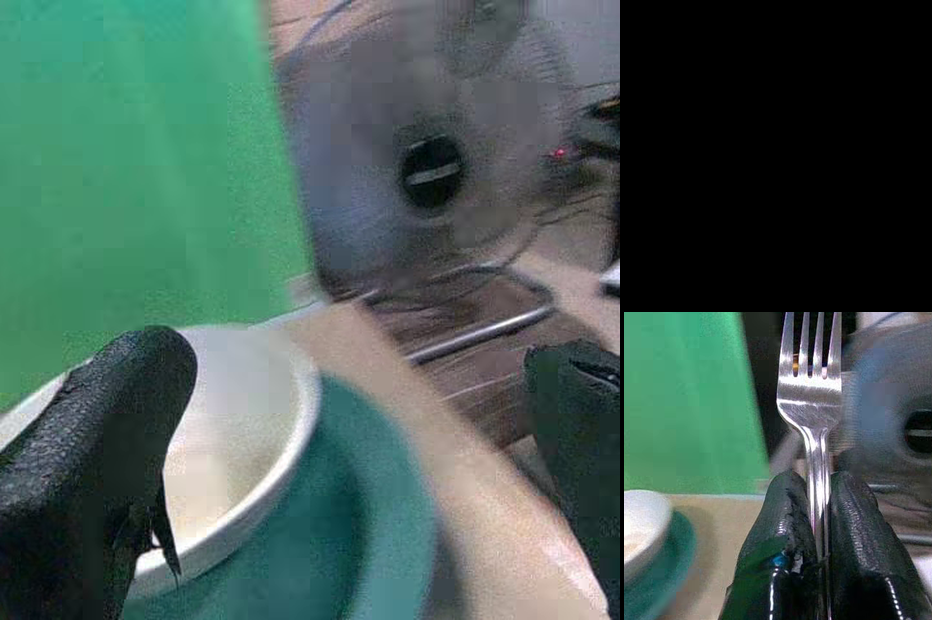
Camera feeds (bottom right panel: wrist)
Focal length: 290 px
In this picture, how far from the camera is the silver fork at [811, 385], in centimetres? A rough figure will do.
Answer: From the viewpoint of this photo, the silver fork at [811, 385] is 12 cm away.
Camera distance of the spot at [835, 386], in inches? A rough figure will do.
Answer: From the lens, the spot at [835, 386] is about 5 in away.
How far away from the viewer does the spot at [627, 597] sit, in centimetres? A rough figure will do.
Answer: The spot at [627, 597] sits 28 cm from the camera.
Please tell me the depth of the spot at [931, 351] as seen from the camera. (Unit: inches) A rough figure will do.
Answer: The camera sees the spot at [931, 351] at a depth of 21 in.
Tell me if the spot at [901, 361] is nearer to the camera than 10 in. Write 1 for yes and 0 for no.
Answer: 0
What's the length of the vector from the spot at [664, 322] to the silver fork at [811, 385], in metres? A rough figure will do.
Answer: The 3D distance between the spot at [664, 322] and the silver fork at [811, 385] comes to 0.30 m.
